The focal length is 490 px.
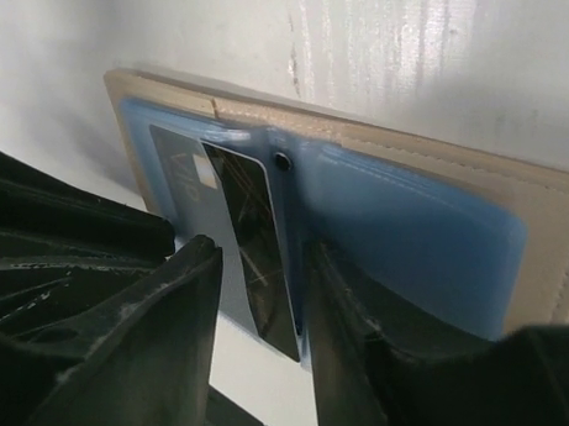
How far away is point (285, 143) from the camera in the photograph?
13.6cm

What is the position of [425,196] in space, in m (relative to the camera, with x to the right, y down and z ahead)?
(0.033, -0.004, 0.116)

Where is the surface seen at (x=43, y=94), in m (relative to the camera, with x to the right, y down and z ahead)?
(-0.118, -0.058, 0.231)

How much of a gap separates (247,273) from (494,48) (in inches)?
4.24

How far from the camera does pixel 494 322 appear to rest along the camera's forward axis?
0.121 metres

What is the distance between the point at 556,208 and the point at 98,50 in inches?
6.42

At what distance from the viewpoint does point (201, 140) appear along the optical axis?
0.487 ft

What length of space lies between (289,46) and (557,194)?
72mm

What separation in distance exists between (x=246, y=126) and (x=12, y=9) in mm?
146

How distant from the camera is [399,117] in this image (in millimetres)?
115

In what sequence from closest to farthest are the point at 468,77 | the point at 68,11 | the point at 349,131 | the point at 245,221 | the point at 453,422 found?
the point at 453,422
the point at 468,77
the point at 349,131
the point at 245,221
the point at 68,11

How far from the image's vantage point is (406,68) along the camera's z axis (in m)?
0.107

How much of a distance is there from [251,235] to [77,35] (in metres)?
0.109

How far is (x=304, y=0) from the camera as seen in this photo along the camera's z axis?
0.376ft

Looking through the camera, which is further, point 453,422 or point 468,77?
point 468,77

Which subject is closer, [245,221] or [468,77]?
[468,77]

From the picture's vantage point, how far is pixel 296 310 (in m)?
0.086

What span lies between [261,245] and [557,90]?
0.304ft

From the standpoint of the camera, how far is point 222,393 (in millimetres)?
84

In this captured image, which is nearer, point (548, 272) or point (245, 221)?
point (548, 272)

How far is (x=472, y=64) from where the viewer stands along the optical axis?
98 millimetres

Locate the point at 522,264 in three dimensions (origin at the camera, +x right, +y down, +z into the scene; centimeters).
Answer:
(5.4, 1.2, 11.2)

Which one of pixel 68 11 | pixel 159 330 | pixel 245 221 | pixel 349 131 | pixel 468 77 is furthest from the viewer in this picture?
pixel 68 11
